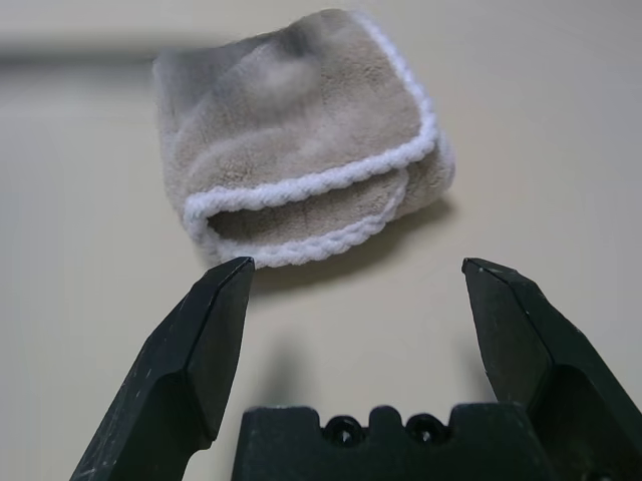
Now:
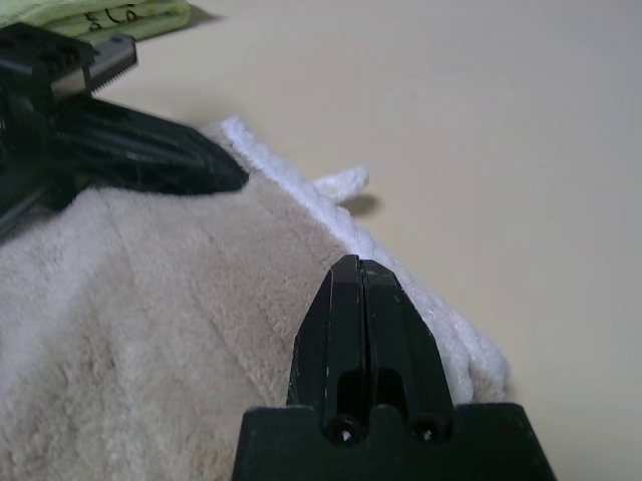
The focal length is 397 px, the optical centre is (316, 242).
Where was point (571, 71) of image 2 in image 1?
[593, 87]
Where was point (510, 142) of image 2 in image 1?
[518, 115]
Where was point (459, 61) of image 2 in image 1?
[508, 60]
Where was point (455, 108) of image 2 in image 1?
[489, 87]
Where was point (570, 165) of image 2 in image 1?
[554, 137]
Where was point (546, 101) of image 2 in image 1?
[560, 99]
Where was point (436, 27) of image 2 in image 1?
[501, 35]
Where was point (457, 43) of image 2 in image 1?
[513, 49]
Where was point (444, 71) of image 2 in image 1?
[493, 64]
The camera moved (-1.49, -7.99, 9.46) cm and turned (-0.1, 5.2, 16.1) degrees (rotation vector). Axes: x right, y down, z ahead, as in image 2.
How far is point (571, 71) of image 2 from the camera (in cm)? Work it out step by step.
Same point in image 1: (593, 87)
Lens distortion: small
Corrected for the turn = (593, 87) rotated by (0.1, -5.2, -16.1) degrees = (493, 32)
Disparity in x = 493 - 571 = -78 px
Pixels from centre = 493 - 316 = 177 px
Depth = (focal length × move right - pixels from centre × move ahead) / disparity = (397 × (-1.49) - 177 × 9.46) / (-78) = (-591.53 - 1674.42) / (-78) = -2265.95 / (-78) = 29.1 cm
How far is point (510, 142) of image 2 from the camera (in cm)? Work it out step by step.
Same point in image 1: (518, 115)
Lens distortion: small
Corrected for the turn = (518, 115) rotated by (0.1, -5.2, -16.1) degrees = (434, 75)
Disparity in x = 434 - 510 = -76 px
Pixels from centre = 434 - 316 = 118 px
Depth = (focal length × move right - pixels from centre × move ahead) / disparity = (397 × (-1.49) - 118 × 9.46) / (-76) = (-591.53 - 1116.28) / (-76) = -1707.81 / (-76) = 22.5 cm
